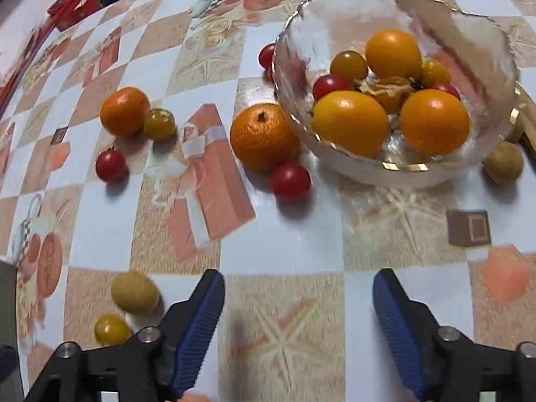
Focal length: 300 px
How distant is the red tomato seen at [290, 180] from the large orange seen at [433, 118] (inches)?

2.9

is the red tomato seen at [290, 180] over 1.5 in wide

nope

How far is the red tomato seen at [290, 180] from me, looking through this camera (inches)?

5.7

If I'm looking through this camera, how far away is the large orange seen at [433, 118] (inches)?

4.9

